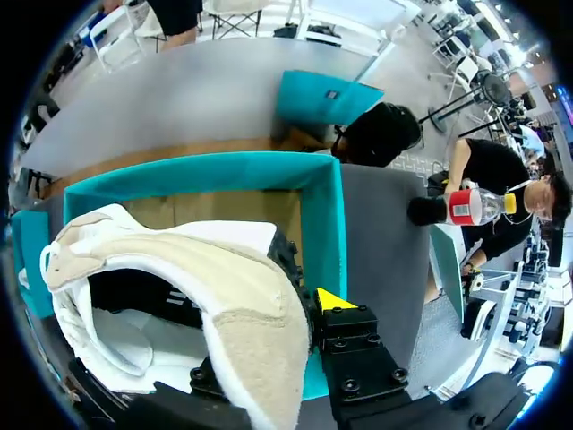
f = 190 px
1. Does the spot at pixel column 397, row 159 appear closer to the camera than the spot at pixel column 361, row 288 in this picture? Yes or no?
no
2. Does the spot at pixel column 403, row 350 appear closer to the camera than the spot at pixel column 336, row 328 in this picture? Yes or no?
no
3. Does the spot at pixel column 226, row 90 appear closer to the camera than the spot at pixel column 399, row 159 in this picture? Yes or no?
yes
